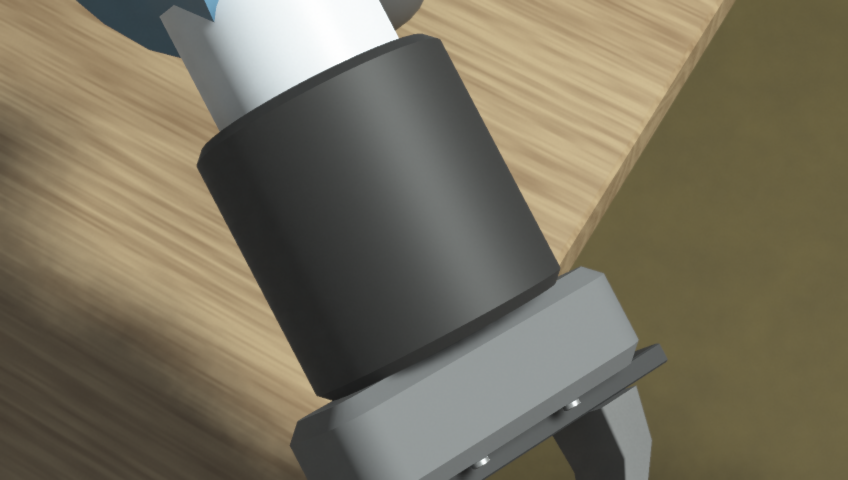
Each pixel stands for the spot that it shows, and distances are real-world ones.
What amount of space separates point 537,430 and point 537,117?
0.204 metres

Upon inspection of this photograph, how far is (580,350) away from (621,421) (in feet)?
0.081

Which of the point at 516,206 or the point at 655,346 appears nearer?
the point at 516,206

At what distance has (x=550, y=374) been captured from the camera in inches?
16.77

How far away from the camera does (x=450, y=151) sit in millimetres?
408

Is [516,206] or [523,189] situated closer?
[516,206]

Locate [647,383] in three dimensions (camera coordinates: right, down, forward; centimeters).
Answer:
(18.4, 11.8, 134.0)

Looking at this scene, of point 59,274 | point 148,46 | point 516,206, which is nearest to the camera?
point 516,206

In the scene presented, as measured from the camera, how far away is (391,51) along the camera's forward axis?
1.337 feet

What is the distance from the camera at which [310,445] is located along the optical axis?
0.408m

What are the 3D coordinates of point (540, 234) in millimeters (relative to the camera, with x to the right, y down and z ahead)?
(31, -1, 427)

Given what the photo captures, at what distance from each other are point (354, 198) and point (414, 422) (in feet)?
0.188

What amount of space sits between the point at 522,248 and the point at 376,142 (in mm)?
47

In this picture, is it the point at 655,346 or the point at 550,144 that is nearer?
the point at 655,346

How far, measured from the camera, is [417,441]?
0.400 m

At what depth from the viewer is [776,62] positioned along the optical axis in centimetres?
148.3

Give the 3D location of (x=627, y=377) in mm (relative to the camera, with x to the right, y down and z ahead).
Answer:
(57, 38, 453)

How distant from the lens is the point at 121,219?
23.28 inches

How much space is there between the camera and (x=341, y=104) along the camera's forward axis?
40.0 centimetres

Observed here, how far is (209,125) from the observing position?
60.9 centimetres

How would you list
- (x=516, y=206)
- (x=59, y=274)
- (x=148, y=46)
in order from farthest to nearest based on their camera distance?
(x=59, y=274), (x=148, y=46), (x=516, y=206)

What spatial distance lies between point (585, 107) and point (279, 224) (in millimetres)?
233

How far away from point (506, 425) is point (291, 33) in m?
0.113
